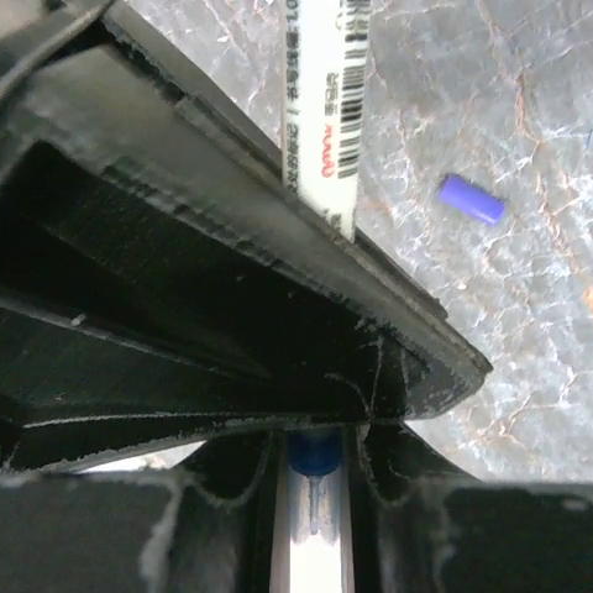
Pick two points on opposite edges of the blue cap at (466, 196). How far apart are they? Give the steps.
Physical span ≈ 3.2 cm
Endpoints: (441, 184), (502, 214)
Span in pixels = √((502 − 441)² + (214 − 184)²) = 68 px
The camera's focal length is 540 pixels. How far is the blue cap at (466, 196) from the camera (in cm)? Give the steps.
Depth = focal length × physical span / span in pixels = 540 × 3.2 / 68 = 25.4 cm
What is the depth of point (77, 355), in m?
0.082
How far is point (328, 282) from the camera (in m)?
0.080
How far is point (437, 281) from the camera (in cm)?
30.2
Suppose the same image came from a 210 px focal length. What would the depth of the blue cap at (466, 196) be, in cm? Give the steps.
Depth = focal length × physical span / span in pixels = 210 × 3.2 / 68 = 9.9 cm
